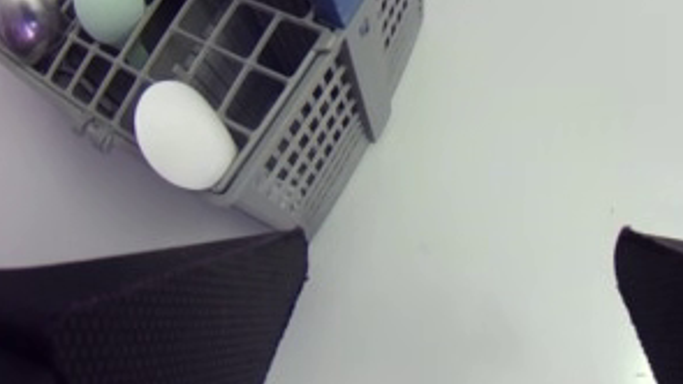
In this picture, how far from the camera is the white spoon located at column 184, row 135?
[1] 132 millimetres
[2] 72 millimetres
[1] 132 millimetres
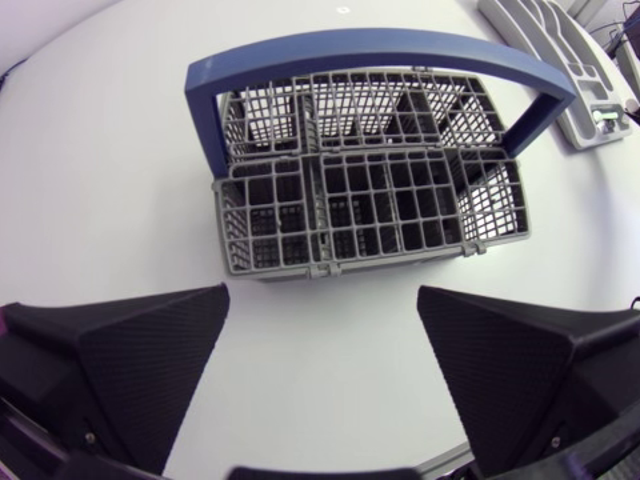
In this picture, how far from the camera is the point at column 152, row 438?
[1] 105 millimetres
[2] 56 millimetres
[2] 56 millimetres
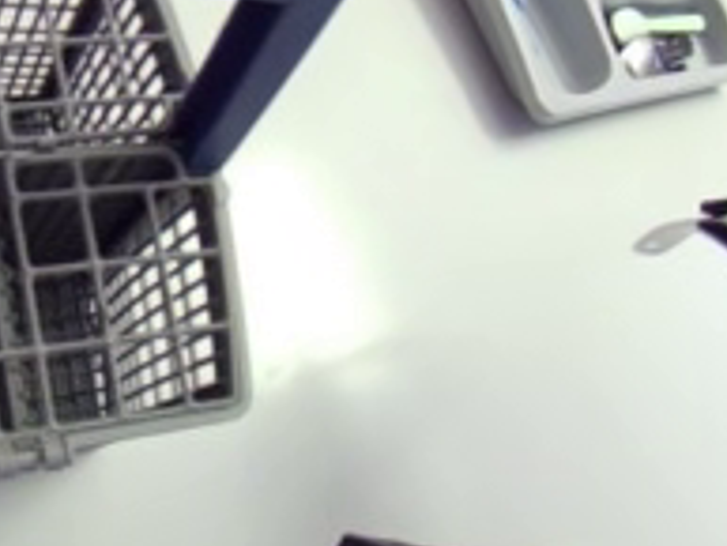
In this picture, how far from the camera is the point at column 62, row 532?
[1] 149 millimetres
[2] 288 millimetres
[2] 288 millimetres
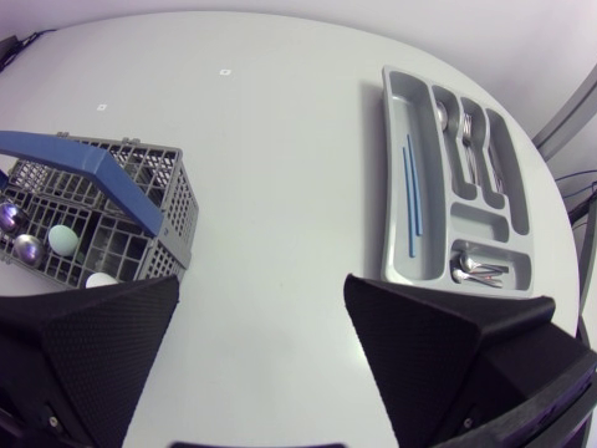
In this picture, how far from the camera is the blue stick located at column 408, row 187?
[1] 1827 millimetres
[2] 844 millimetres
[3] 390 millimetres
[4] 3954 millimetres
[3] 390 millimetres
